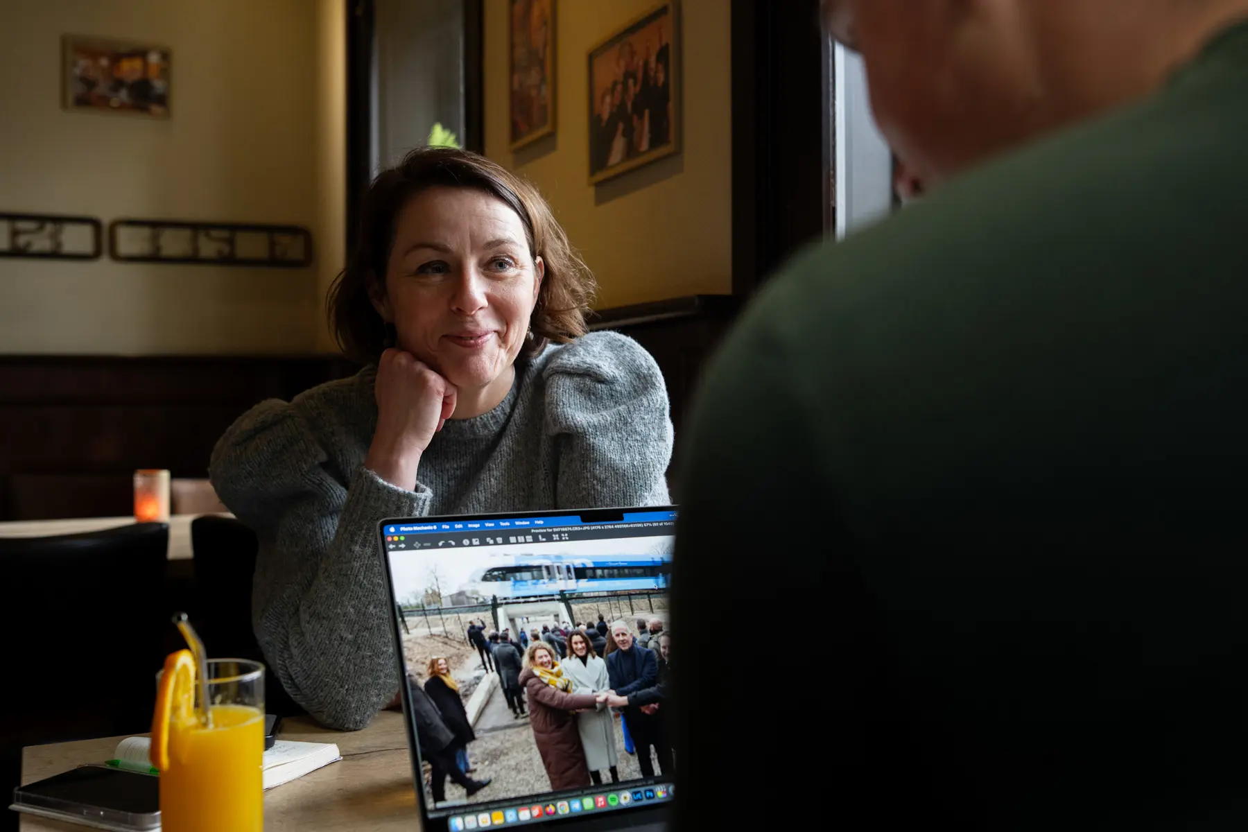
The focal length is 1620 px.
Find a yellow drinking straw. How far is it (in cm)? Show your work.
Location: (199, 666)
Edges: (185, 613), (210, 727)
Size in the image = sqrt((210 - 185)**2 + (727 - 613)**2) = 117 px
Real size ~ 8.3 cm
Depth = focal length * real size / size in the image = 1620 * 8.3 / 117 = 114.9 cm
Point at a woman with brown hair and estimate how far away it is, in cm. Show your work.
Location: (435, 417)
Edges: (274, 671), (555, 222)
Size in the image = sqrt((555 - 274)**2 + (671 - 222)**2) = 530 px
Real size ~ 51.5 cm
Depth = focal length * real size / size in the image = 1620 * 51.5 / 530 = 157.4 cm
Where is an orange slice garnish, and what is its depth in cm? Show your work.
Location: (172, 702)
Edges: (156, 767), (185, 650)
Size in the image = sqrt((185 - 156)**2 + (767 - 650)**2) = 121 px
Real size ~ 8.4 cm
Depth = focal length * real size / size in the image = 1620 * 8.4 / 121 = 112.5 cm
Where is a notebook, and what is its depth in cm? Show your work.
Location: (274, 760)
Edges: (116, 755), (338, 760)
Size in the image = sqrt((338 - 116)**2 + (760 - 755)**2) = 222 px
Real size ~ 17.6 cm
Depth = focal length * real size / size in the image = 1620 * 17.6 / 222 = 128.4 cm
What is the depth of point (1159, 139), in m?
0.686
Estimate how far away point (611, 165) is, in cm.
265.1
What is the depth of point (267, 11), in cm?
478.5
